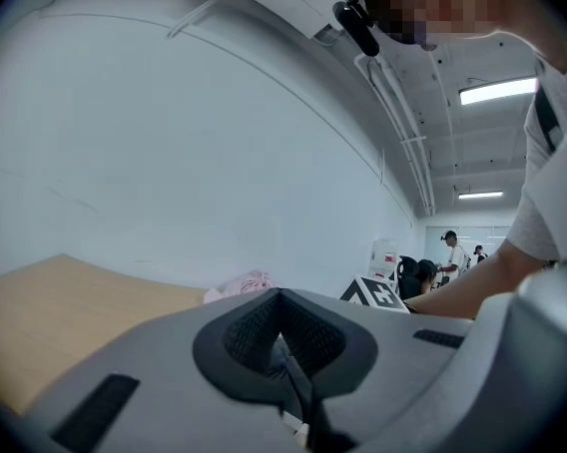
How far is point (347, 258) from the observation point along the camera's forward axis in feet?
4.52

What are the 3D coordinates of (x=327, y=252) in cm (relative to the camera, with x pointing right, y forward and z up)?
(35.6, 118.4, -21.5)

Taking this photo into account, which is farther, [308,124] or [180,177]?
[308,124]

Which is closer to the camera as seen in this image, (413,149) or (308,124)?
(308,124)

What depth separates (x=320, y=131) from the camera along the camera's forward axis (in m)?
1.10

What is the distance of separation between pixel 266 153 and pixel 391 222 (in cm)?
238.8

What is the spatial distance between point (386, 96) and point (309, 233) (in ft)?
5.79

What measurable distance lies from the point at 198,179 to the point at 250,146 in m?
0.34

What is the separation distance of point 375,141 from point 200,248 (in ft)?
8.45

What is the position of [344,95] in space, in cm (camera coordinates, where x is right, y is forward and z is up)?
(78.8, 143.0, 163.7)

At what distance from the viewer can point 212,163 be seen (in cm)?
65.0

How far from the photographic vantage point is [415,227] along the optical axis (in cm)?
380.5

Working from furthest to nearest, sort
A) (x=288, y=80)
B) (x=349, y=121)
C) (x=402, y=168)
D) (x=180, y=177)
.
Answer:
(x=402, y=168) > (x=349, y=121) > (x=288, y=80) > (x=180, y=177)

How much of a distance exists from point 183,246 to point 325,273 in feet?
3.36

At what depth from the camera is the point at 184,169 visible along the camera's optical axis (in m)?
0.58

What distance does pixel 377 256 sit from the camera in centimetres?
164.7

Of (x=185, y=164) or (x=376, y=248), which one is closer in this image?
(x=185, y=164)

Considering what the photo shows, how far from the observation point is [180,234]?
1.932 ft

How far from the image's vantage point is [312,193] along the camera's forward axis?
3.473ft

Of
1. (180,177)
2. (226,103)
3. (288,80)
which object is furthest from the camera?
(288,80)

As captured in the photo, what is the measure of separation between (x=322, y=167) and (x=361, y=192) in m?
0.68

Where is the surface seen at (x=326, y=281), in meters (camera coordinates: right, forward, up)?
(0.359, 1.199, -0.462)

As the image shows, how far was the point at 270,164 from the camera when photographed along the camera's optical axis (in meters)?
0.84
